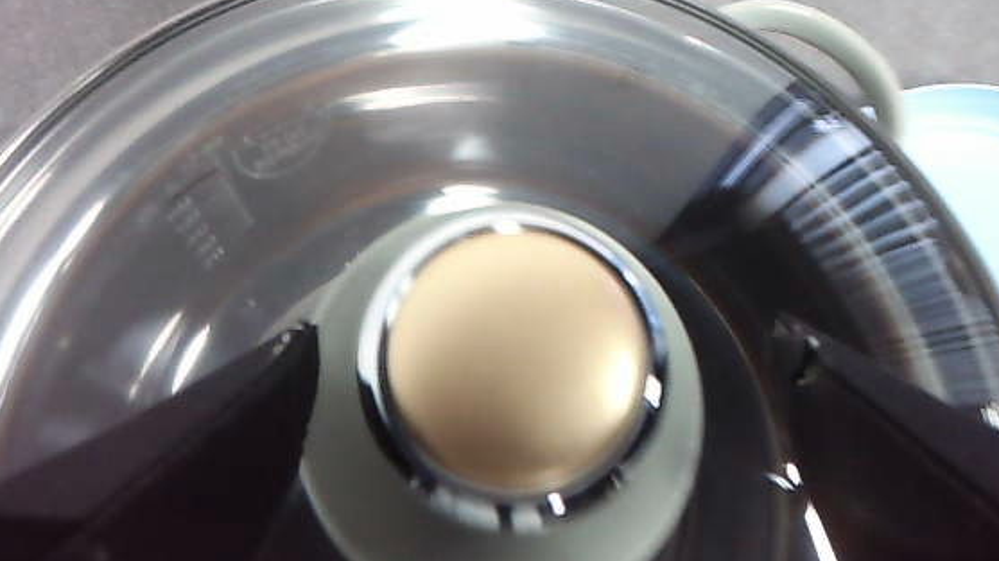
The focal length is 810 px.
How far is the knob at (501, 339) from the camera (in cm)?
11.9
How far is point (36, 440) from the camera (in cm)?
17.7
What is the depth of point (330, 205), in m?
0.222
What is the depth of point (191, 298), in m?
0.205
